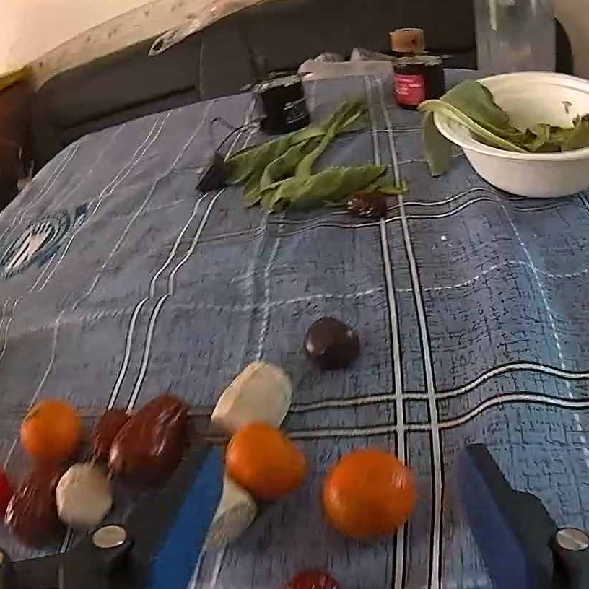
To back away from the white bowl at <531, 174>, should the gripper move toward the right or left side of the image?
Answer:
Left
To push the white chunk away from the larger mandarin at <369, 493>, which side of the white chunk does my hand go on, right or left, from the camera's view?
Answer:
Right
If the white bowl at <531, 174> were slid sideways to the nearer side edge of the photo, which edge would it reach, right or left?
Answer:
Right
If this image were mirrored left-to-right, would the larger mandarin at <369, 493> then be to the left or right of the white chunk?
Answer:
Left
